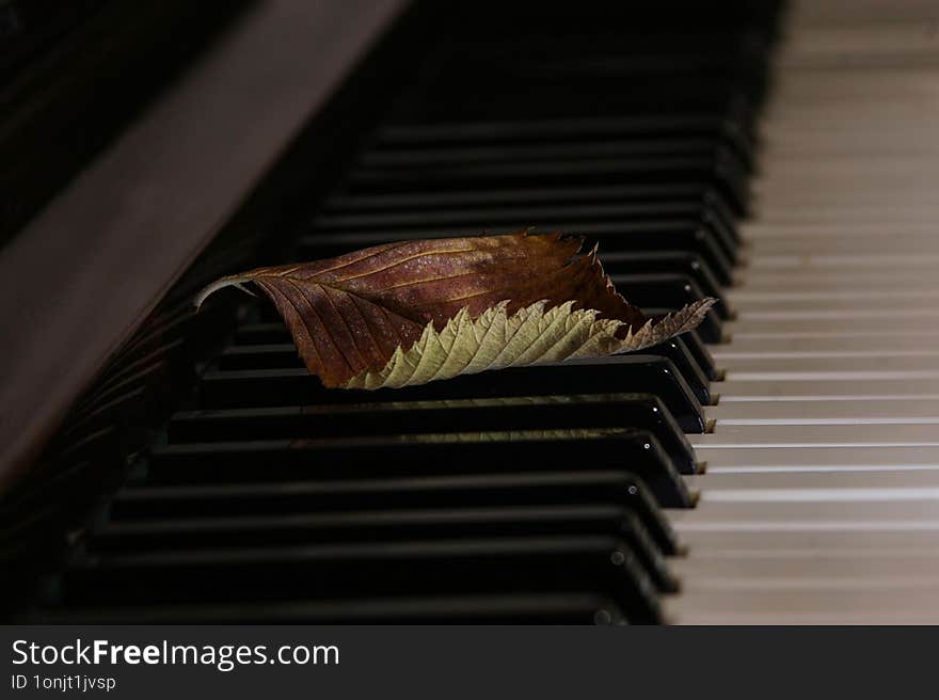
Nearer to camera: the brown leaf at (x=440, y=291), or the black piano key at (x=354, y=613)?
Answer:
the black piano key
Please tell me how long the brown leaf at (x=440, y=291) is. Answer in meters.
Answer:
about 0.090 m
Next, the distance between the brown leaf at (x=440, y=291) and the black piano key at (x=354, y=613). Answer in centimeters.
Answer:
about 8.8 cm
